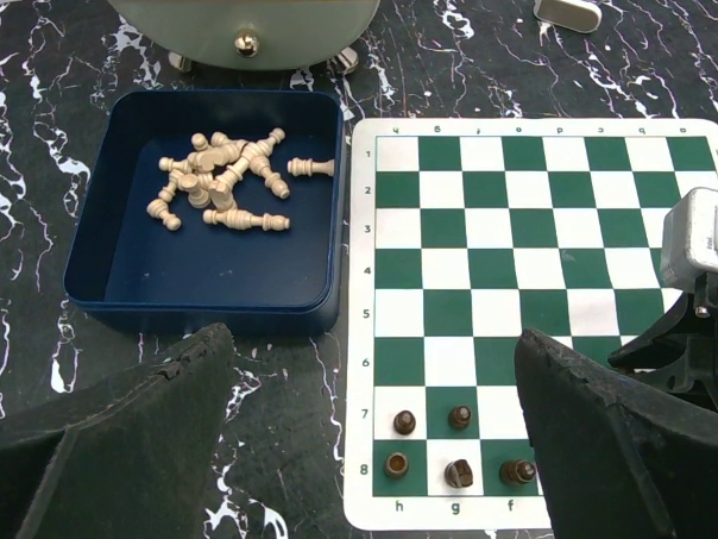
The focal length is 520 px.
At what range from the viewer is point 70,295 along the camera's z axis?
0.350 m

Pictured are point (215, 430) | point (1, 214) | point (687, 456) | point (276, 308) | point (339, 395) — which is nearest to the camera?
point (687, 456)

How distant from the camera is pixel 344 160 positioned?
1.329ft

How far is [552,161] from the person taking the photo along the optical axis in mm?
440

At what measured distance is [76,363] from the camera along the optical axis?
386 mm

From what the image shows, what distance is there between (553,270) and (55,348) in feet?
1.265

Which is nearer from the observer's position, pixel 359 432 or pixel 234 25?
pixel 359 432

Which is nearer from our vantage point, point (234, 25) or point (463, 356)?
point (463, 356)

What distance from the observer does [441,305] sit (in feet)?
1.280

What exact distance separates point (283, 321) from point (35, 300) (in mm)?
208

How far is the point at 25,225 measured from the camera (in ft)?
1.430

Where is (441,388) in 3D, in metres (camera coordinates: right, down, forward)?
(0.060, 0.085, 0.365)

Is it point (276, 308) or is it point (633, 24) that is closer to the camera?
point (276, 308)

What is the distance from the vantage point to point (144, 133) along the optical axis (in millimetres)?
449

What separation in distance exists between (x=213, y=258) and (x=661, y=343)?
12.77 inches

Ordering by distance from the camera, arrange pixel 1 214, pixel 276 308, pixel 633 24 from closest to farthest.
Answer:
pixel 276 308 < pixel 1 214 < pixel 633 24

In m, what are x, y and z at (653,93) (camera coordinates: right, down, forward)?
(0.275, -0.165, 0.467)

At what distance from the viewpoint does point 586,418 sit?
96 millimetres

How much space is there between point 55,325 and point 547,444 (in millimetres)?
394

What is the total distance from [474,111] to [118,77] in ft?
1.112

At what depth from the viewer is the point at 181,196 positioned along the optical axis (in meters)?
0.438

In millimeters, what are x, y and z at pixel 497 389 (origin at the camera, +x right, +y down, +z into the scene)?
(100, 86, 363)

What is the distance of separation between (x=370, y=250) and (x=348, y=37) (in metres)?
0.181
